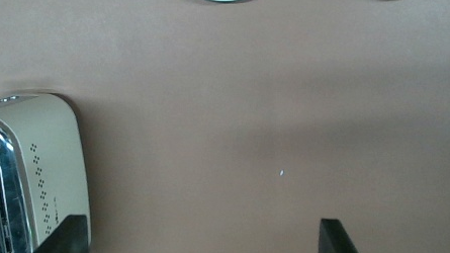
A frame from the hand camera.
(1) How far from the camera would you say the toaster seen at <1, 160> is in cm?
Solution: 38.0
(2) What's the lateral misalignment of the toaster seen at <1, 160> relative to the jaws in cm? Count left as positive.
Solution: 21.2
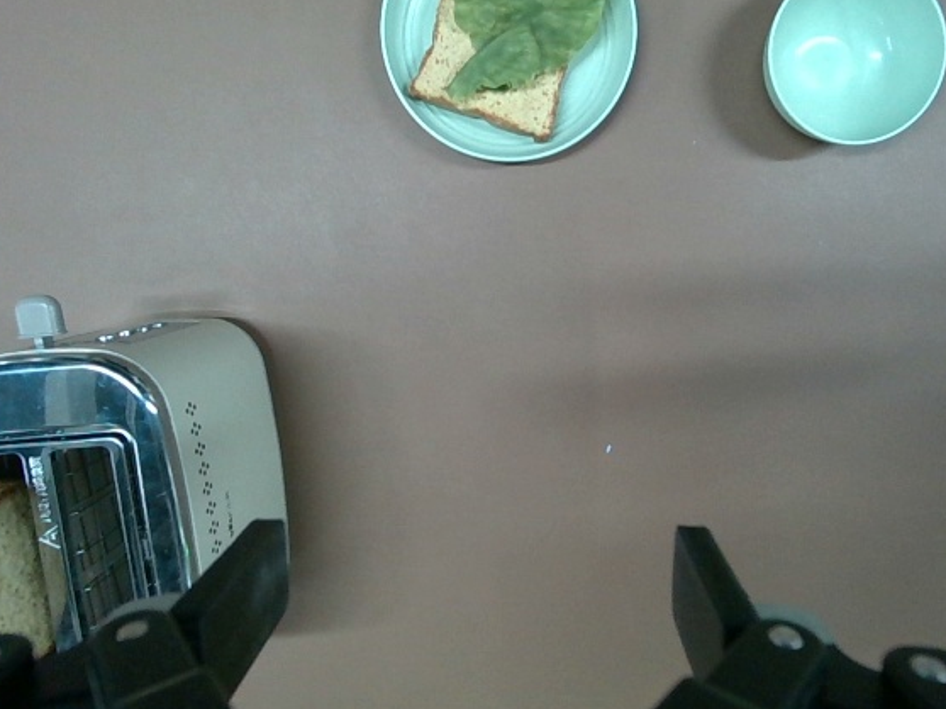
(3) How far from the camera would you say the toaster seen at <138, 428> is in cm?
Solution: 38.1
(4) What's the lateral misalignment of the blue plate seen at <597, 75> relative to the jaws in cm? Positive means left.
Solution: -7.0
